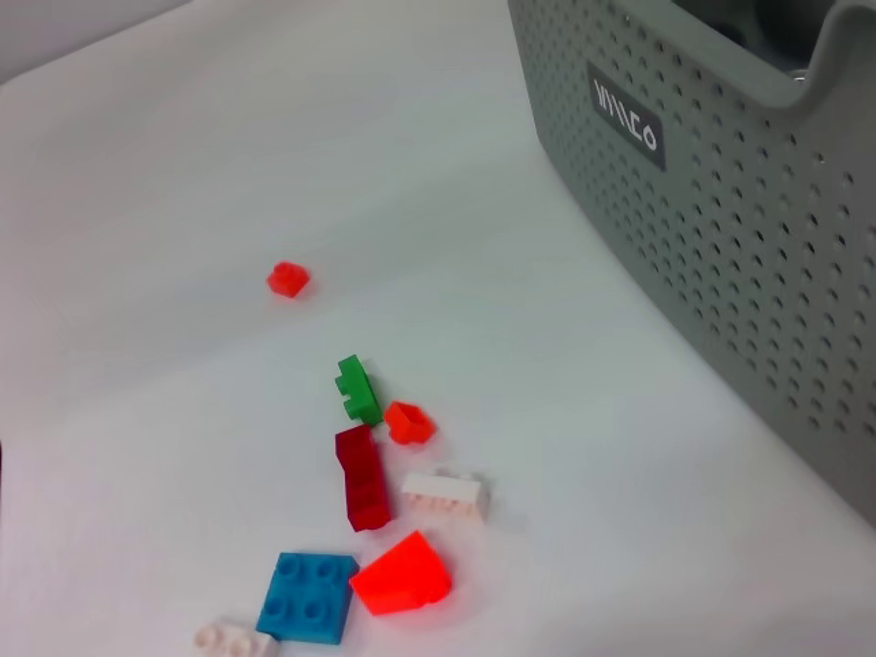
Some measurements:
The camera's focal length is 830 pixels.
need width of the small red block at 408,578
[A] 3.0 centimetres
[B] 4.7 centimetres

[A] 3.0 centimetres

